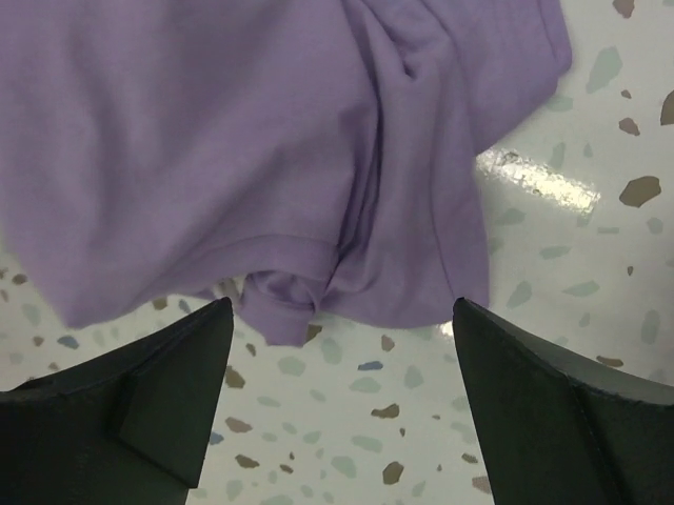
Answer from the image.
The camera sees the point at [449, 480] at a depth of 273 mm.
Of the point at [297, 46] and the point at [193, 338], the one sitting further away is the point at [297, 46].
Comparing the point at [162, 437] with the point at [574, 207], the object at greater depth is the point at [574, 207].
A straight line from the point at [174, 421] to the point at [162, 437] would be 6 mm long.
In this image, the depth of the point at [174, 421] is roughly 101 mm.
Between the point at [193, 338] and the point at [297, 46], the distance is 152 mm.
Along the camera's viewing axis, the point at [517, 417] is 96 mm out.
